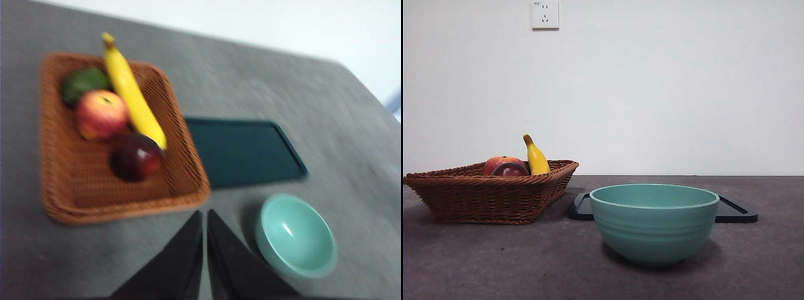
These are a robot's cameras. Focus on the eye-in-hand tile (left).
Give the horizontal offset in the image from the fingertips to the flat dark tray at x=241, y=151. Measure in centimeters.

6.8 cm right

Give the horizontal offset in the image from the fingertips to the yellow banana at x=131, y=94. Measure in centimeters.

11.5 cm left

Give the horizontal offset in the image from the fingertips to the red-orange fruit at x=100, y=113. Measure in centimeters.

13.8 cm left

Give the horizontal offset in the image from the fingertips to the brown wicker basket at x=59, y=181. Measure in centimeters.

16.3 cm left

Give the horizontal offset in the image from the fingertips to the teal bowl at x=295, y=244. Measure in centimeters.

14.4 cm right

